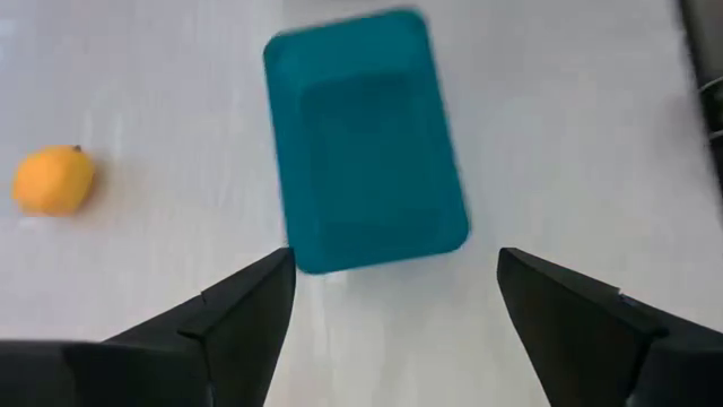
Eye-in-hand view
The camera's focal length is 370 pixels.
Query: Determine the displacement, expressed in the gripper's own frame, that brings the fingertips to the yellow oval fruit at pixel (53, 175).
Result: 26.9 centimetres left, 2.2 centimetres down, 19.4 centimetres forward
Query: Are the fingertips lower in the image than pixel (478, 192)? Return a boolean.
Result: True
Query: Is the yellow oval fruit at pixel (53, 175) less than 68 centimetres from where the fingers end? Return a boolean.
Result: True
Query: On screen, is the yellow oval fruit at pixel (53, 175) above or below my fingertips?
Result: Above
